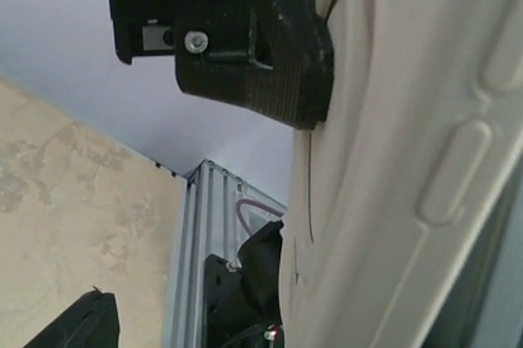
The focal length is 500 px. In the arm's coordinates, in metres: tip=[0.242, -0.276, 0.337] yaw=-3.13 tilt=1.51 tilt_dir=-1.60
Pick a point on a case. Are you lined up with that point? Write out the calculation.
Case: pixel (438, 155)
Spot straight below the gripper: (218, 318)
Error right in the picture ~ -0.010 m, after correcting for the viewing angle (in raw pixels, the point is right of the landing spot)
Error up in the picture ~ -0.024 m, after correcting for the viewing angle (in raw pixels, the point is above the landing spot)
Picture right, in the arm's axes = (cos(yaw), sin(yaw)) = (cos(-3.13), sin(-3.13)) = (-1.000, -0.012)
Picture up, in the arm's axes = (-sin(yaw), cos(yaw)) = (0.012, -1.000)
Move = error right * picture right + error up * picture up = -0.010 * (-1.000, -0.012) + (-0.024) * (0.012, -1.000) = (0.010, 0.024) m
New position = tip + move = (0.242, -0.276) + (0.010, 0.024) = (0.252, -0.252) m
Length of the move = sqrt(0.010**2 + 0.024**2) = 0.026 m
Lined up (within 0.02 m)? 0.026 >= 0.02, so no
